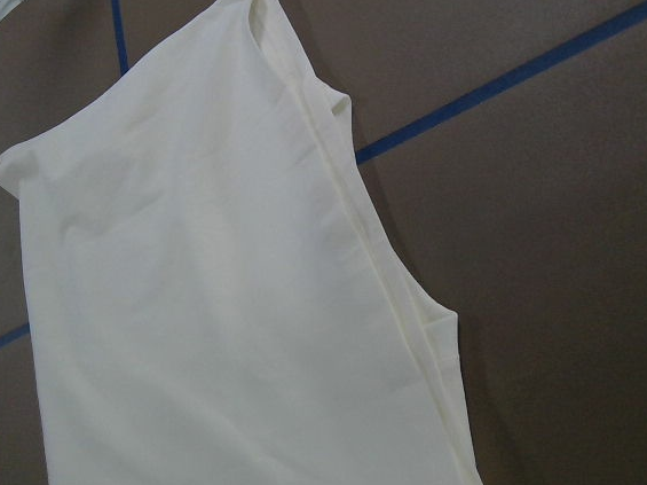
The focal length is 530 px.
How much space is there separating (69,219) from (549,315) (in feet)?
1.325

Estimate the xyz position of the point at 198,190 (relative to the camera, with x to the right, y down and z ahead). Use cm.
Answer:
(-9.7, -4.0, 40.9)

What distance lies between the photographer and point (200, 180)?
411 millimetres

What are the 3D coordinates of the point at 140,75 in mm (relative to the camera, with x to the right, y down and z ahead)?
(-167, -153, 478)

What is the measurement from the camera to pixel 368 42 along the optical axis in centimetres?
36.9

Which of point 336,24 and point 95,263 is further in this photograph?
point 95,263

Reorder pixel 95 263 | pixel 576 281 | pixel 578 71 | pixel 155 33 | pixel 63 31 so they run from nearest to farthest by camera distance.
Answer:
pixel 576 281, pixel 578 71, pixel 95 263, pixel 155 33, pixel 63 31

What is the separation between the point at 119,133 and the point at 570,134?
1.211 feet

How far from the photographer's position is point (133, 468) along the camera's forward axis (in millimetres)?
377

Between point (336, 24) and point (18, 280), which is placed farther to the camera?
point (18, 280)

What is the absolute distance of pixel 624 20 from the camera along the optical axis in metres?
0.292

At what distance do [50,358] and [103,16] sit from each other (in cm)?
33.7

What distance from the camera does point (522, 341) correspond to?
279 mm

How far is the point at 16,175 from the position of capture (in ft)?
1.749

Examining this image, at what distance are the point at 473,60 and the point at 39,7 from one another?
52.0 centimetres

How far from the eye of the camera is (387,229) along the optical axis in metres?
0.329

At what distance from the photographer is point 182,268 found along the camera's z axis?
0.397 m

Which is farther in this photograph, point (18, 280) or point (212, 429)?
point (18, 280)

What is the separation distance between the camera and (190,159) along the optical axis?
0.422 meters

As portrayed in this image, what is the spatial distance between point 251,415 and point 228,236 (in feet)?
0.408

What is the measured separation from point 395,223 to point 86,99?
13.93 inches

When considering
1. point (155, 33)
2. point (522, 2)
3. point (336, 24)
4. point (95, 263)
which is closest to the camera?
point (522, 2)

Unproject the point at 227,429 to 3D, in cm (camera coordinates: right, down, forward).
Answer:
(-6.3, 12.2, 34.7)
